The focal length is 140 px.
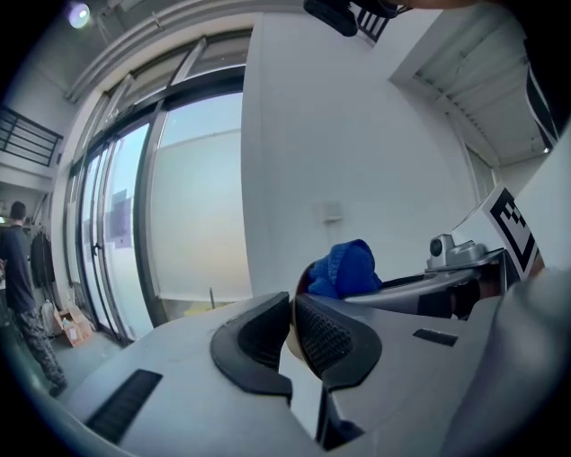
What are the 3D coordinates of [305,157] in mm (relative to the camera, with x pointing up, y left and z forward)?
(318, -88, 566)

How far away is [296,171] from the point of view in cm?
56.3

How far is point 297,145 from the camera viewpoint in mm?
564

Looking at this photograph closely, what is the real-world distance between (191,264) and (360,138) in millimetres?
1311

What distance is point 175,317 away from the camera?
0.84 metres

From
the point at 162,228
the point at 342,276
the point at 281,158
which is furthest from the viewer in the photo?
the point at 162,228

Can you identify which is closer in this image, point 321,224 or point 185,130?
point 321,224

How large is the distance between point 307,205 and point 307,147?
0.28 metres

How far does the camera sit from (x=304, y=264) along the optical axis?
55.9cm

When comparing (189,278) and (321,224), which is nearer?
(321,224)

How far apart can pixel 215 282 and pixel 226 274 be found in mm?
102

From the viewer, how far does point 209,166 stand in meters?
0.86

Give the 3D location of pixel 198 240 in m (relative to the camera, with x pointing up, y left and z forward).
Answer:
(-0.085, 0.602, 0.848)

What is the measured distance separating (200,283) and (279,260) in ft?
2.31

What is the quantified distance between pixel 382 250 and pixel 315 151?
1.903ft

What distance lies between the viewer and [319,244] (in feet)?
1.86

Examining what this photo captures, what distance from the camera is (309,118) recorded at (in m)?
0.57

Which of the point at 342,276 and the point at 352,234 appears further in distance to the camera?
the point at 352,234

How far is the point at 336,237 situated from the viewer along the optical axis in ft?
1.88

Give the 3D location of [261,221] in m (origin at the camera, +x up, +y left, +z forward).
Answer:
(0.027, 0.096, 0.532)

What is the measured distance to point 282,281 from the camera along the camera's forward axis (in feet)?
1.79

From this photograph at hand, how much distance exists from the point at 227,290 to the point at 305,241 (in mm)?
672

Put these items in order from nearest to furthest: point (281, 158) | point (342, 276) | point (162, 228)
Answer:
point (342, 276), point (281, 158), point (162, 228)
